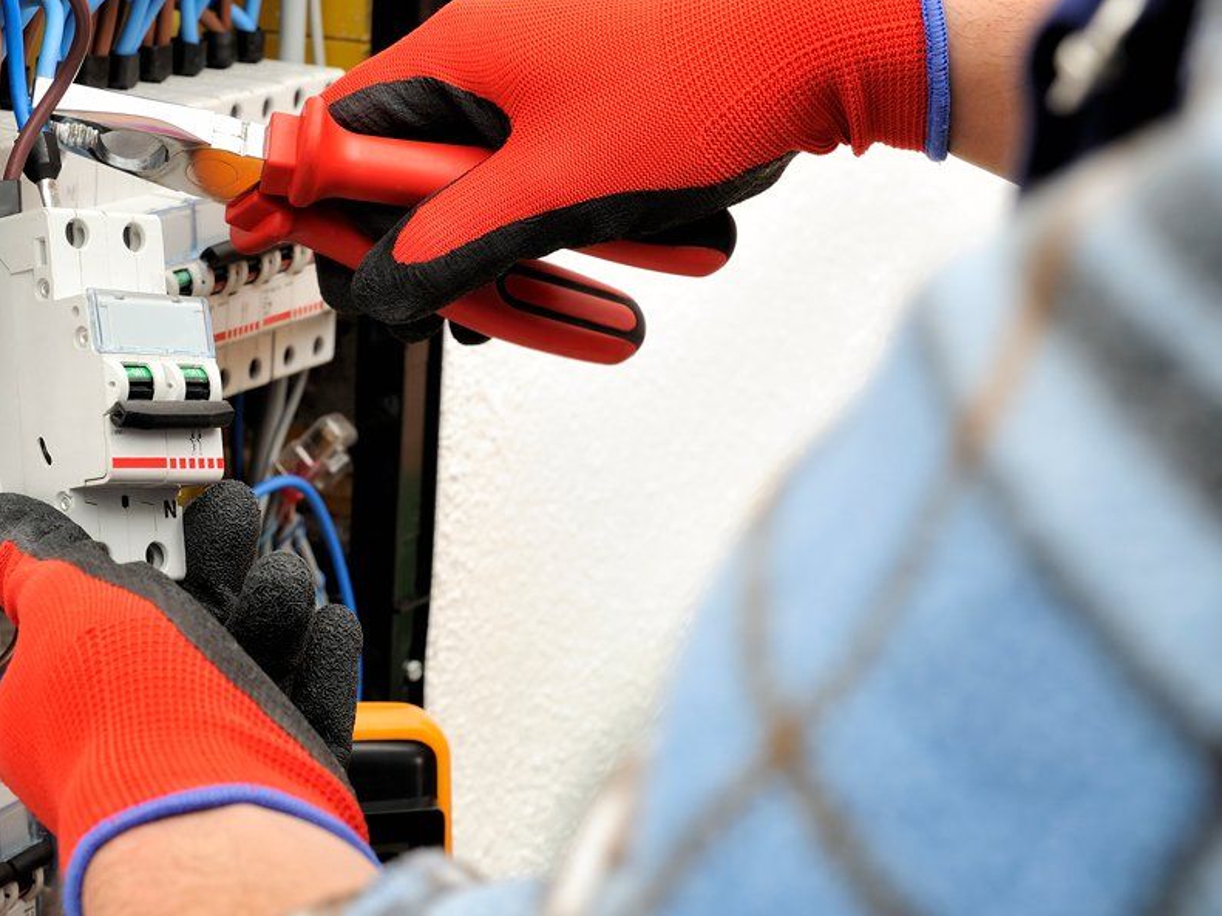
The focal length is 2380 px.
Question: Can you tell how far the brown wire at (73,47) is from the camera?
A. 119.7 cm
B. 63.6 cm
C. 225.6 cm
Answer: B

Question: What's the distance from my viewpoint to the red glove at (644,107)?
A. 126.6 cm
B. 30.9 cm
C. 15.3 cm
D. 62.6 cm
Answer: D

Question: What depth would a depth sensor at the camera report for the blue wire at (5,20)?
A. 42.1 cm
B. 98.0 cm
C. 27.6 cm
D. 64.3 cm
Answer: D

